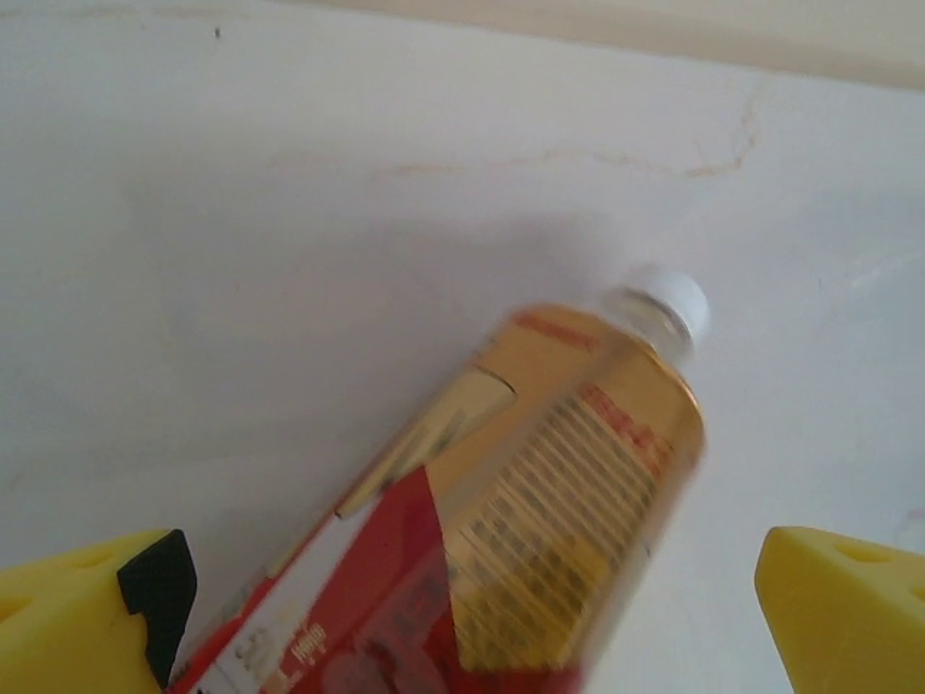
Input: Operator here: in the gripper camera, should I jog up or down to aim at the white cap at (669, 288)?
Output: Up
Input: For alignment with the white cap at (669, 288), what lateral step should the arm take?
Output: 6.0 centimetres right
Input: find the forward offset of the white cap at (669, 288) from the fingertips along the gripper's axis
Output: 9.2 centimetres
